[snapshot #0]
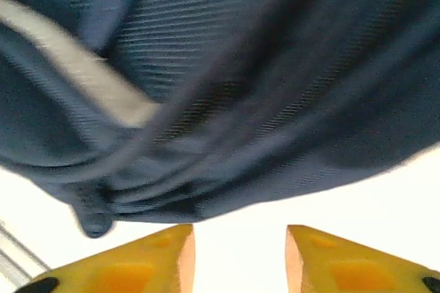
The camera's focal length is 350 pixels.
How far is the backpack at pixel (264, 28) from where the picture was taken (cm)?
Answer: about 8.9cm
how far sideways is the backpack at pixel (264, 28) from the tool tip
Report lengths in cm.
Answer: right: 0.6cm
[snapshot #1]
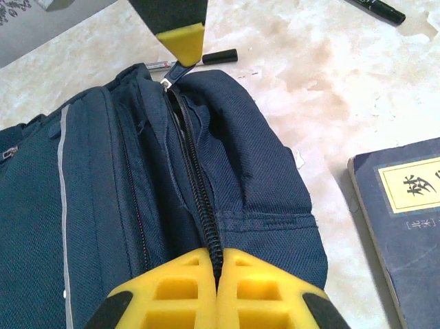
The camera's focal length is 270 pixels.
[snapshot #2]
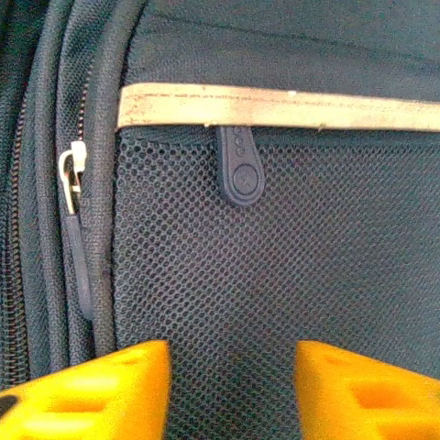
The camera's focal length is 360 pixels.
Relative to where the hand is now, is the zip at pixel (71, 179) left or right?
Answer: left
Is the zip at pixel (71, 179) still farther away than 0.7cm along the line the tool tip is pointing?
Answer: yes
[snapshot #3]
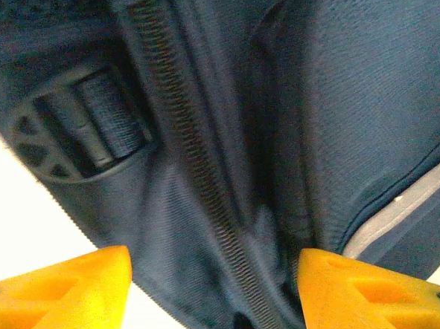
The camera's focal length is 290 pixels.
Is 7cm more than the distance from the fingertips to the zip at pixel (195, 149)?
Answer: yes
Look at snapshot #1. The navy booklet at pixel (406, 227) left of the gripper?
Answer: no
